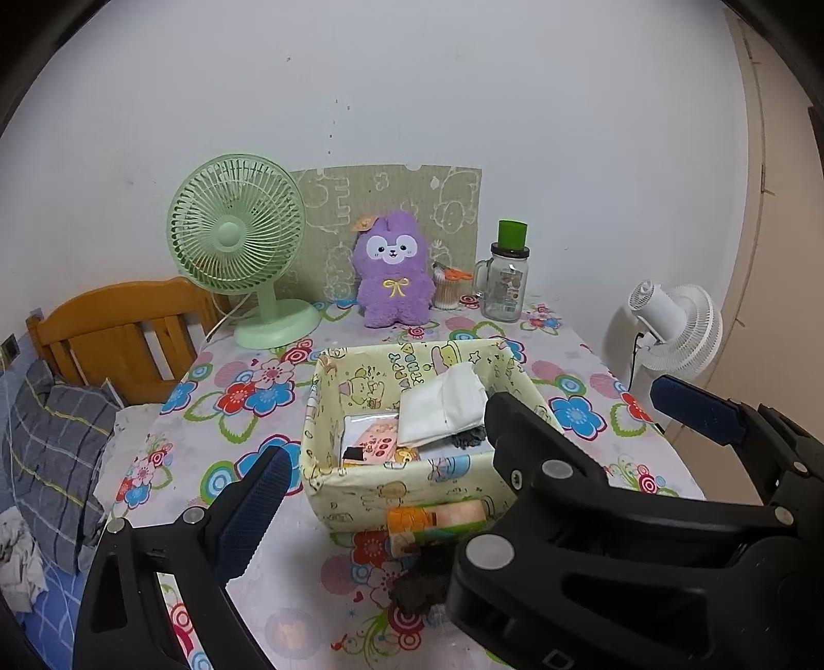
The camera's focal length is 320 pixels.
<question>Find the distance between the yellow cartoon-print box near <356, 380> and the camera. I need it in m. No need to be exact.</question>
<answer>~0.33 m</answer>
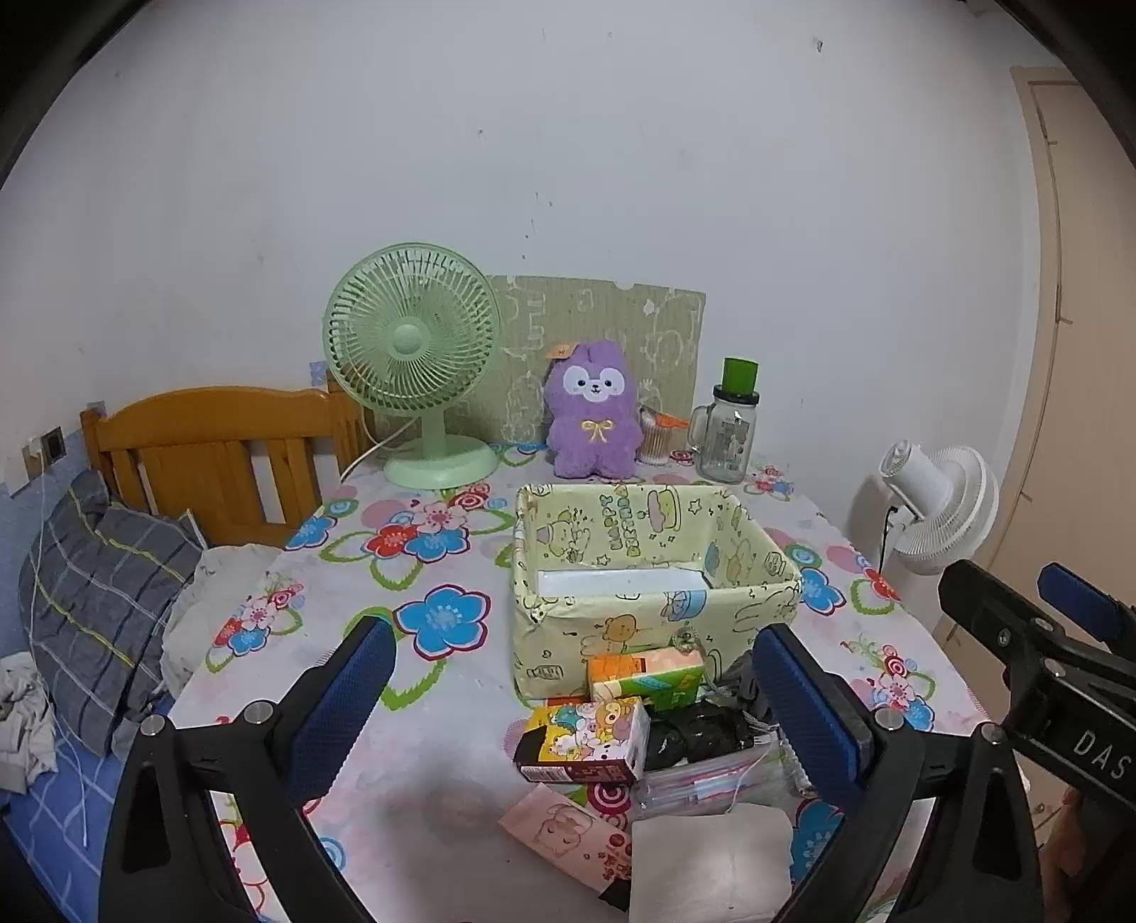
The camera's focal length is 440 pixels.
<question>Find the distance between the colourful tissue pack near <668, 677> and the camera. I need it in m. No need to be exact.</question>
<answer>~0.25 m</answer>
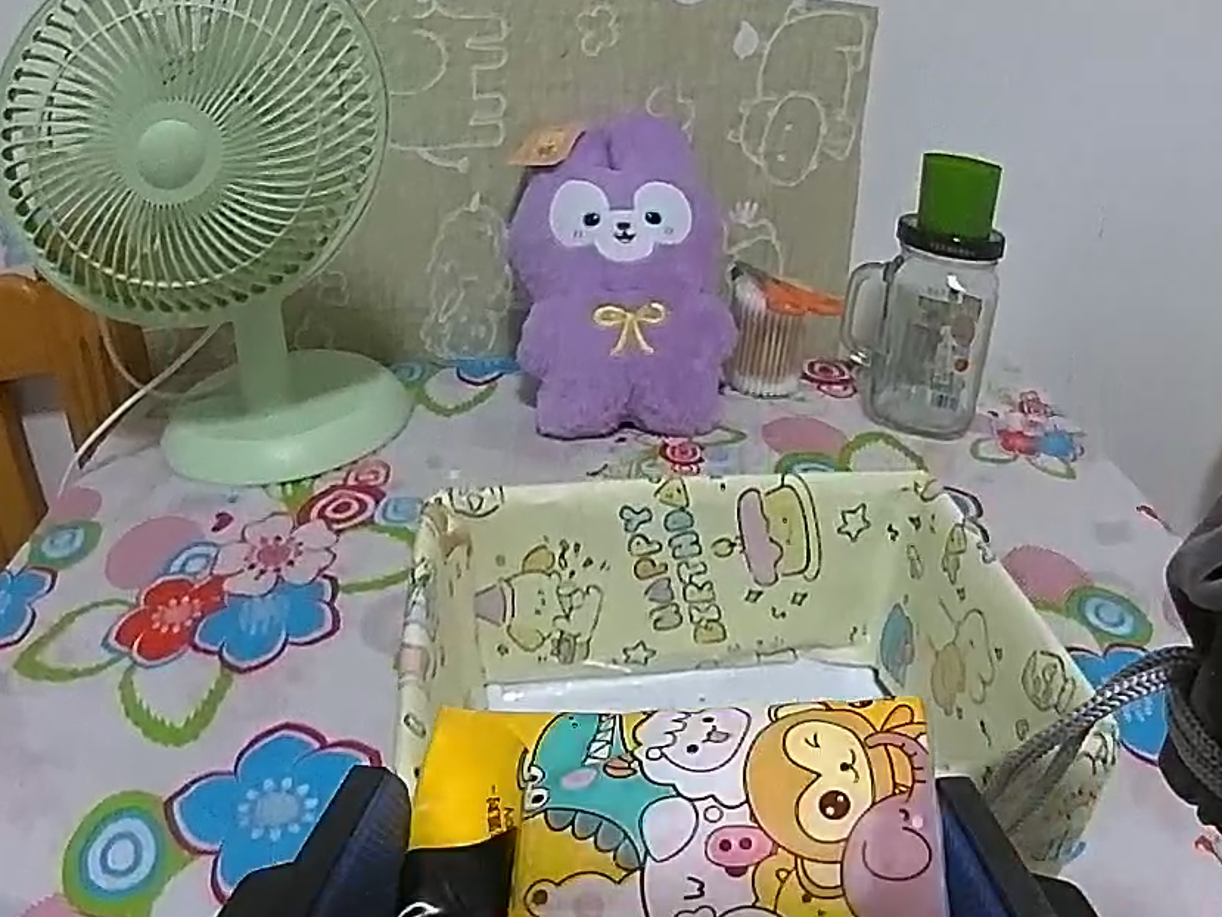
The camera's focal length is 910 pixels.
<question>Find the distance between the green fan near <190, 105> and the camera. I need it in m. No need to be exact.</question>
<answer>~0.35 m</answer>
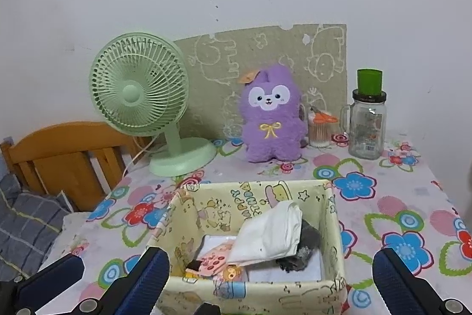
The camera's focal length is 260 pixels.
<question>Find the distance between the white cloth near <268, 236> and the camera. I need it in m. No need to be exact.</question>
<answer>~0.28 m</answer>
